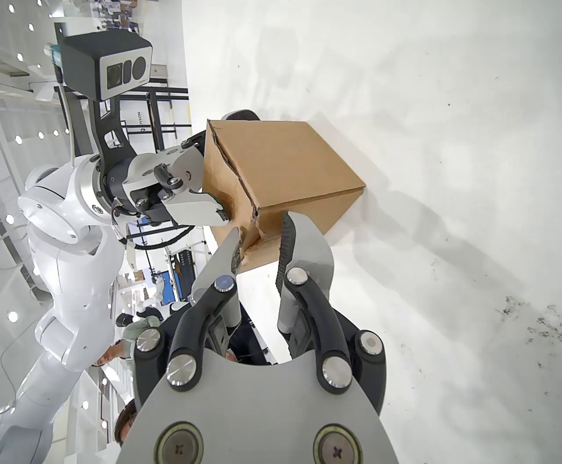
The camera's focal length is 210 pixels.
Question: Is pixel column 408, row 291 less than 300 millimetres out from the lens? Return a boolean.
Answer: true

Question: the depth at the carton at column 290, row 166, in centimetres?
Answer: Its depth is about 12.9 centimetres.

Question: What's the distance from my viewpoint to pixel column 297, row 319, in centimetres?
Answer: Around 8.2 centimetres.

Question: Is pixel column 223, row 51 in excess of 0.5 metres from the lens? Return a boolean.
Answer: false

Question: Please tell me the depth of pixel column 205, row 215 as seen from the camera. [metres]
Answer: Approximately 0.146 metres.

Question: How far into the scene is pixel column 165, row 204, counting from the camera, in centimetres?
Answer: Roughly 14.8 centimetres.

